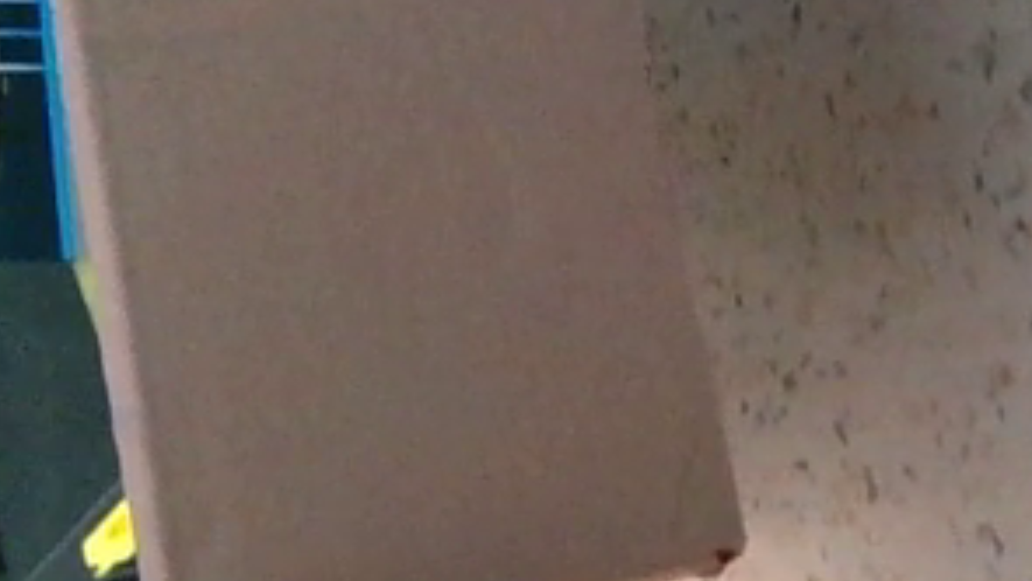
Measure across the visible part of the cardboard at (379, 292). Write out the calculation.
Real span: about 3.9 cm
Edge pixels: (104, 325), (681, 256)
Apparent span = sqrt((681 - 104)^2 + (325 - 256)^2) = 581 px
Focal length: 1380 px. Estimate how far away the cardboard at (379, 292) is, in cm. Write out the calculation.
Distance from the camera = focal length * real span / apparent span = 1380 * 3.9 / 581 = 9.3 cm
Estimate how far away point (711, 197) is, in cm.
20.6
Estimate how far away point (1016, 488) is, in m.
0.16
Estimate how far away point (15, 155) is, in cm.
72.6
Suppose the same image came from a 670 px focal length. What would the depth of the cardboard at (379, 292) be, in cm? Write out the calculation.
Distance from the camera = focal length * real span / apparent span = 670 * 3.9 / 581 = 4.5 cm
